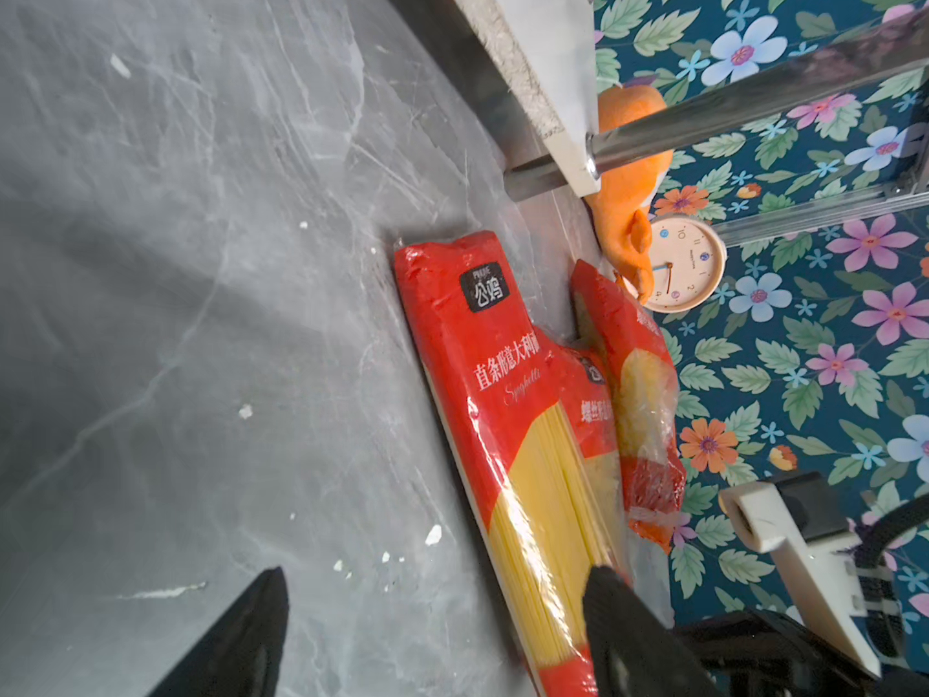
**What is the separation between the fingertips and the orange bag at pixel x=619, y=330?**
33.9 cm

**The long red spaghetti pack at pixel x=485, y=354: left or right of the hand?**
right

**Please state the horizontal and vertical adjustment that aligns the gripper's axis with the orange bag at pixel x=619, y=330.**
right by 16.3 cm; down by 7.4 cm

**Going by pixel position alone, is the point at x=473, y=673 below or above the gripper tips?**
below

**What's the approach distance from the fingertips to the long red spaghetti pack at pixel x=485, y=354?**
13.2 cm

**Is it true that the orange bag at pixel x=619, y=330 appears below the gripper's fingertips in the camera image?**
no

